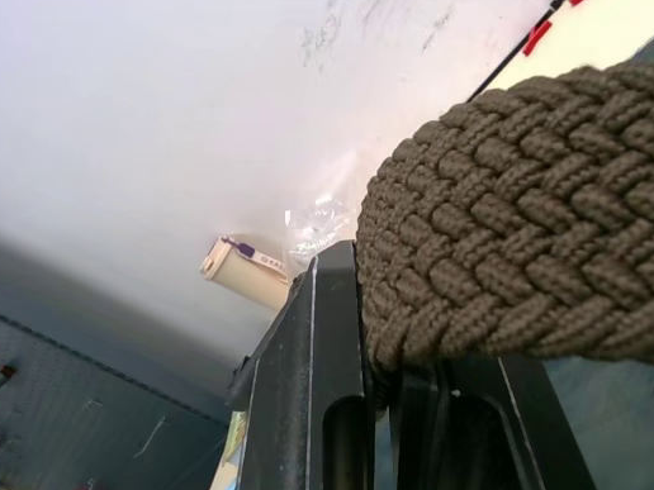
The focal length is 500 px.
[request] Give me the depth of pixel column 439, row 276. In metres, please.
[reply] approx. 0.062 metres
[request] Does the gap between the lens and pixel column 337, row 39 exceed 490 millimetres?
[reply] yes
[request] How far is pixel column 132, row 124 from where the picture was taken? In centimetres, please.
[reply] approx. 84.1 centimetres
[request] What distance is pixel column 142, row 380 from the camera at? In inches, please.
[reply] approx. 41.1 inches
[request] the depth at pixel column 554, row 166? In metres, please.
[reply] approx. 0.060 metres
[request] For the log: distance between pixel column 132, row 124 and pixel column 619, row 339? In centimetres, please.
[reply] approx. 88.8 centimetres
